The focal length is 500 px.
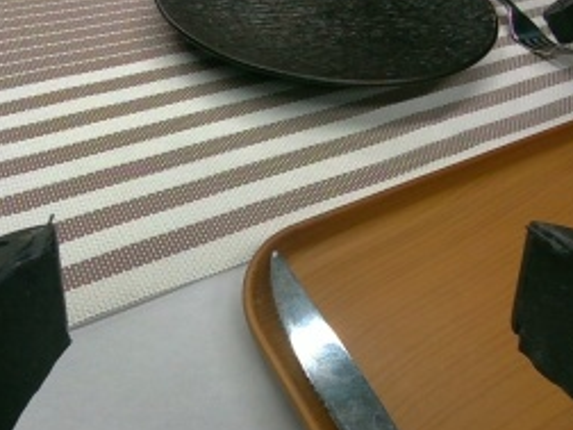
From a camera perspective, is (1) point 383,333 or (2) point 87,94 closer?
(1) point 383,333

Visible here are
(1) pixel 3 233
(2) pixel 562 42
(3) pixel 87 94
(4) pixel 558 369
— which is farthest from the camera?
(2) pixel 562 42

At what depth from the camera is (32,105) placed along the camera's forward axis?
0.772 ft

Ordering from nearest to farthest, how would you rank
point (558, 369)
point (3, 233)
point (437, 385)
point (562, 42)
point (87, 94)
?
1. point (558, 369)
2. point (437, 385)
3. point (3, 233)
4. point (87, 94)
5. point (562, 42)

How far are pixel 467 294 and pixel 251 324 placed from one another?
0.083 metres

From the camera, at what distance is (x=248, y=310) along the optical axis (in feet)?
0.514

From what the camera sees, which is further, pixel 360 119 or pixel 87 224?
pixel 360 119

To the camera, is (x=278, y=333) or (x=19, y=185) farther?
(x=19, y=185)

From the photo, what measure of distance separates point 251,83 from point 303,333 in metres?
0.158

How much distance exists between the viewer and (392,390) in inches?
6.11

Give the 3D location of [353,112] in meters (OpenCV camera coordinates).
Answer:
(0.035, -0.054, 0.261)

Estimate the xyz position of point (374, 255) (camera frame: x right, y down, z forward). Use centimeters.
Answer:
(3.3, 1.6, 19.2)

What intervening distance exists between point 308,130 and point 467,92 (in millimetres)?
105

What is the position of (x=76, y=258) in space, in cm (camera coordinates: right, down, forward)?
(-7.7, 1.6, 17.6)

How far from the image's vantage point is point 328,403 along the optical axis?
0.145m

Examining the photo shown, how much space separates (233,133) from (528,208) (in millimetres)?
137

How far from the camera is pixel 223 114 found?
0.811 feet

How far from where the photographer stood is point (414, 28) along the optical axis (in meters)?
0.313

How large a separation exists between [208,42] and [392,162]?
4.42 inches

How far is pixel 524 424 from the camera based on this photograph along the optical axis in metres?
0.154

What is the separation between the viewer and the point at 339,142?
24.2 centimetres

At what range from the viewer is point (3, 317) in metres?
0.069
